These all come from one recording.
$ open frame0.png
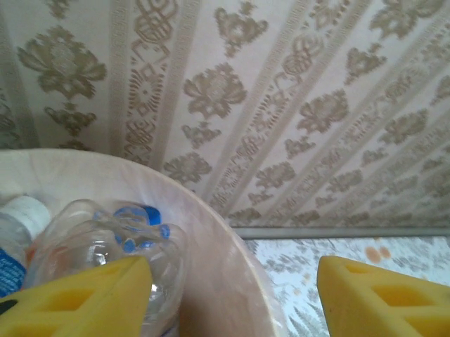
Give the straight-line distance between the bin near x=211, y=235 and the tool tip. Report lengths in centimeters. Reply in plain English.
From the fingertips, the distance to the bin near x=211, y=235 comes to 10.7 centimetres.
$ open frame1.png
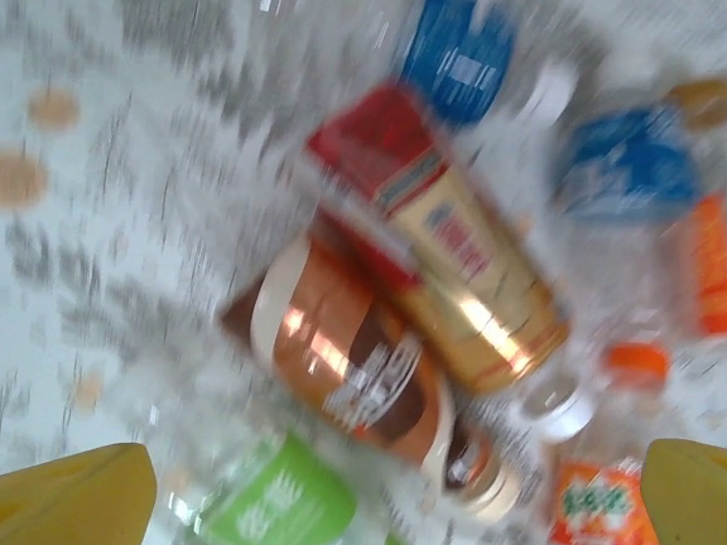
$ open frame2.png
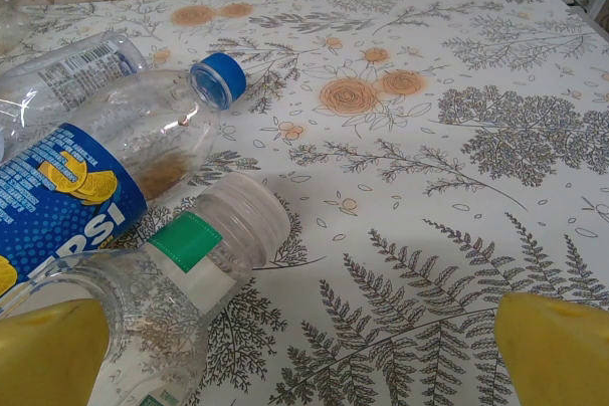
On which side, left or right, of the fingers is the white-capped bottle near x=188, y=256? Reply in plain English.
The white-capped bottle near x=188, y=256 lies to the gripper's left.
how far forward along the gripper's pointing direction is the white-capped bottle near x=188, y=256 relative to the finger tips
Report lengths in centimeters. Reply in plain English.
Depth-wise, along the approach, the white-capped bottle near x=188, y=256 lies in front of the fingers by 4.4 centimetres.
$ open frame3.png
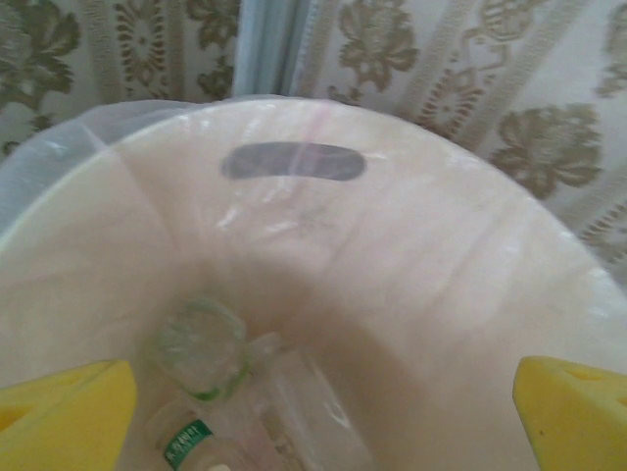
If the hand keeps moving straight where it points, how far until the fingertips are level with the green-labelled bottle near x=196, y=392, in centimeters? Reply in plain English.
The gripper's remaining advance to be level with the green-labelled bottle near x=196, y=392 is 11.8 centimetres.
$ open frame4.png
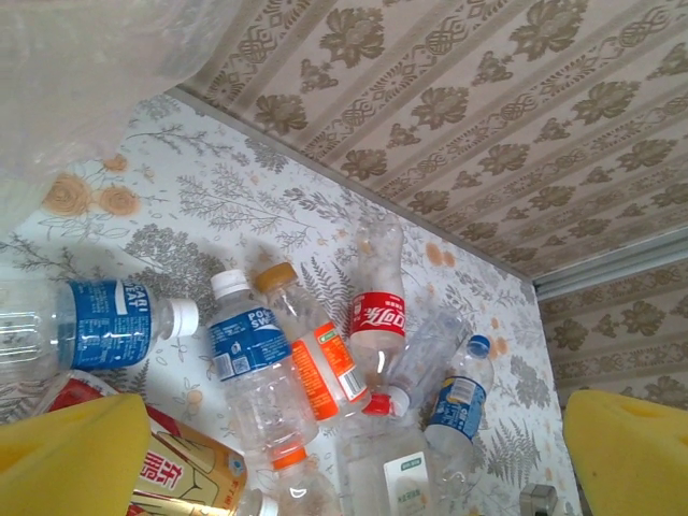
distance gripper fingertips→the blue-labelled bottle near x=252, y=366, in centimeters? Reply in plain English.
Straight-line range from the fingertips to the blue-labelled bottle near x=252, y=366: 25.9 centimetres.
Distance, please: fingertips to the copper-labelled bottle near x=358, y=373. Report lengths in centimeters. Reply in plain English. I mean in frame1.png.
The copper-labelled bottle near x=358, y=373 is located 10.2 centimetres from the end effector's fingertips.
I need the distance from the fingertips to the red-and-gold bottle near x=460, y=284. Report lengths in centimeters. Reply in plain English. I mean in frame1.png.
The straight-line distance between the gripper tips and the red-and-gold bottle near x=460, y=284 is 11.9 centimetres.
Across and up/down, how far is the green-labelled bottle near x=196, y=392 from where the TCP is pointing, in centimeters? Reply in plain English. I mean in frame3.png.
To aim the arm at the green-labelled bottle near x=196, y=392, jog it 8.5 centimetres left and 13.9 centimetres down.
